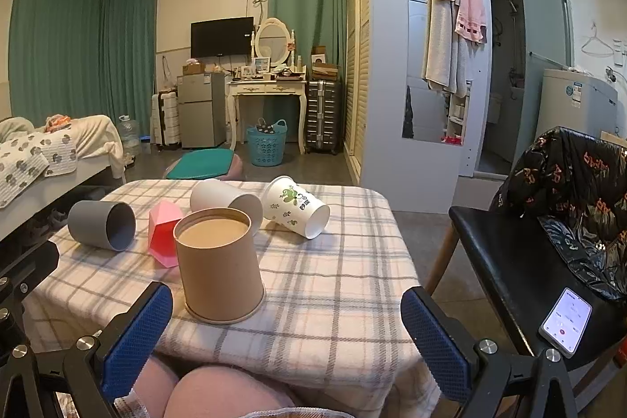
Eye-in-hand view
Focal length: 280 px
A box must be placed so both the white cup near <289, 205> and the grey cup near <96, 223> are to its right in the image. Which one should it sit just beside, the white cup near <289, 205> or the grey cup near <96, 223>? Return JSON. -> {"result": "the grey cup"}
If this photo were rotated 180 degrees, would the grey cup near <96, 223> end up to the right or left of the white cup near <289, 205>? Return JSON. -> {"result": "right"}
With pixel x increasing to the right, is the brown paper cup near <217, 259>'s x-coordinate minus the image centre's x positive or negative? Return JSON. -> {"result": "negative"}
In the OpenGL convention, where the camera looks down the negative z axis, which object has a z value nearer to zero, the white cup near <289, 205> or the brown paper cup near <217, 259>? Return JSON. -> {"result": "the brown paper cup"}
